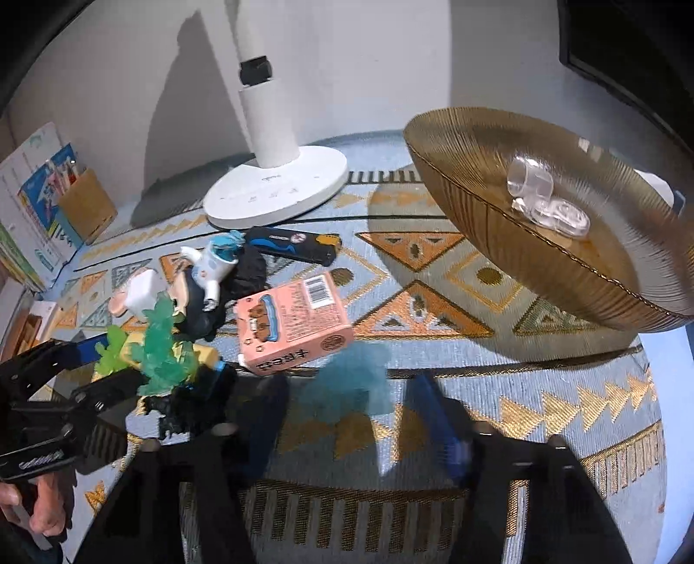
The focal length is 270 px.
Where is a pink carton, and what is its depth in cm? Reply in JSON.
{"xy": [292, 324], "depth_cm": 12.9}
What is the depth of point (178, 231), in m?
0.243
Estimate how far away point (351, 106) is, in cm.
26.0
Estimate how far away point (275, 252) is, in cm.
18.6
